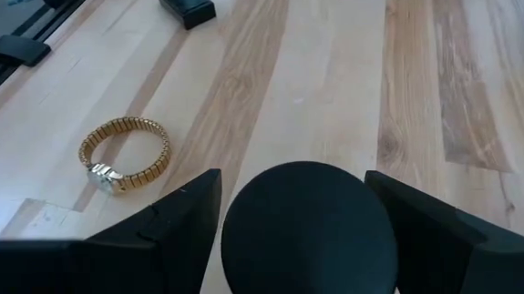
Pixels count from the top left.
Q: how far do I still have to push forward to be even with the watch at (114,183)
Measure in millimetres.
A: 62mm
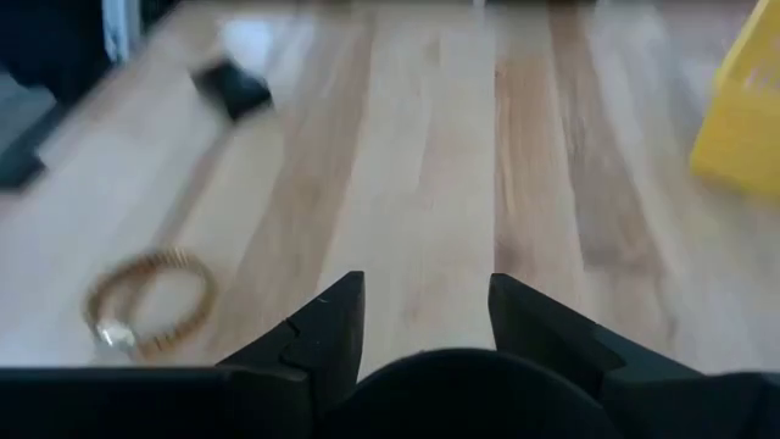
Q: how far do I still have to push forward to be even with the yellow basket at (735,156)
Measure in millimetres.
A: 106mm
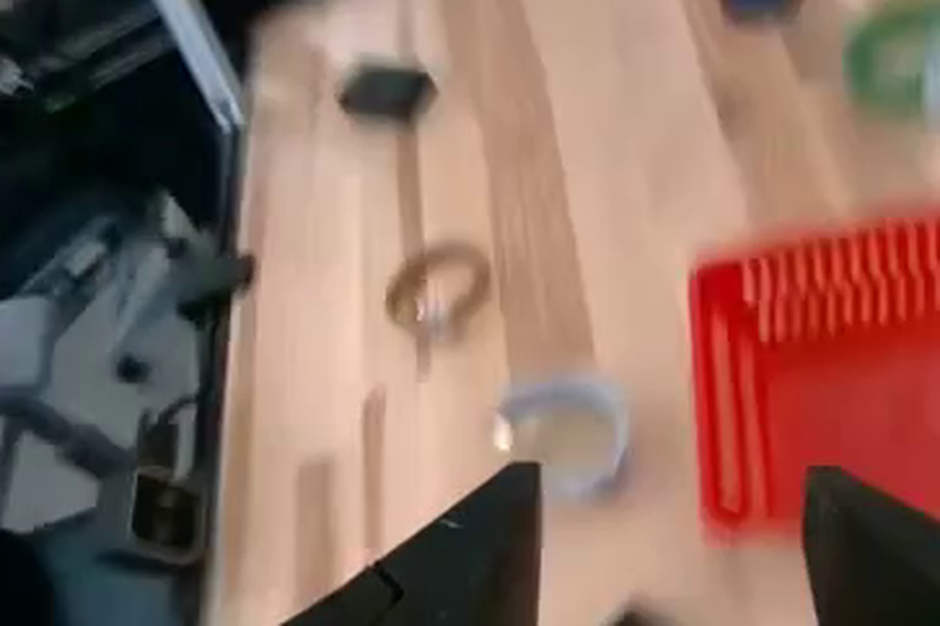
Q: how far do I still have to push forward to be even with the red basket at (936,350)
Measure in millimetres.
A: 220mm
